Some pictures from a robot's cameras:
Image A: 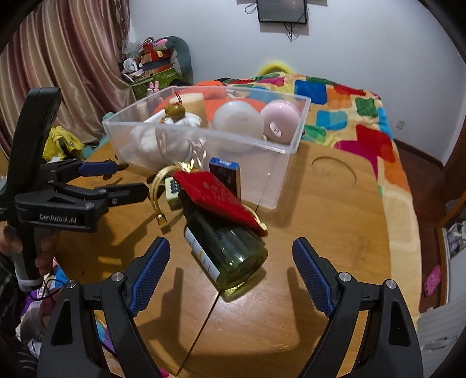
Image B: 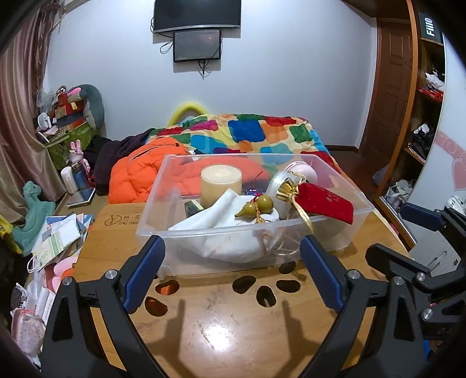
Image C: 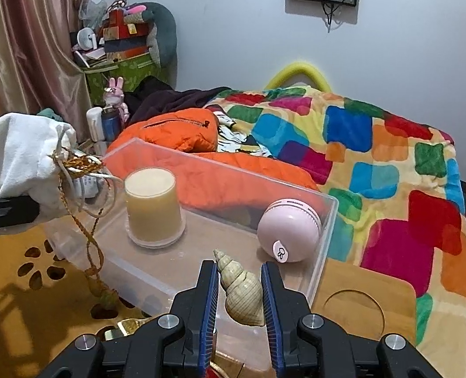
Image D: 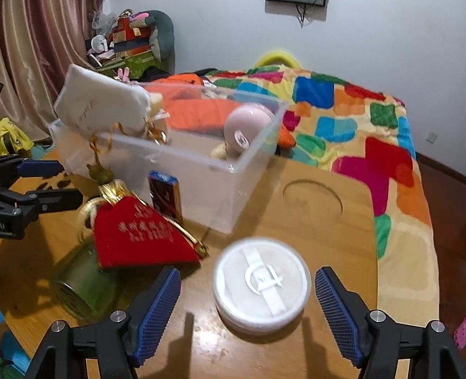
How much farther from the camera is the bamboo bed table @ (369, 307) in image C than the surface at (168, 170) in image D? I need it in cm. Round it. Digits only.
6
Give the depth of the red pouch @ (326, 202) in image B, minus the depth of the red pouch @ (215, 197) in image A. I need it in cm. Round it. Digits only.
4
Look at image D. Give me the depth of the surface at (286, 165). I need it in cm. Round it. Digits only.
28
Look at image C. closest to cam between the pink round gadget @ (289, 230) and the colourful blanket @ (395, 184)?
pink round gadget
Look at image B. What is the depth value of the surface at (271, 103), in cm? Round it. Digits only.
160
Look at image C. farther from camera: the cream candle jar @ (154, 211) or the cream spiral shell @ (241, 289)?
cream candle jar
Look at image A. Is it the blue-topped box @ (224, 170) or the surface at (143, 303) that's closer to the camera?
surface at (143, 303)
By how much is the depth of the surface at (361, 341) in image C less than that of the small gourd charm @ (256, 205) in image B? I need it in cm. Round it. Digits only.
11
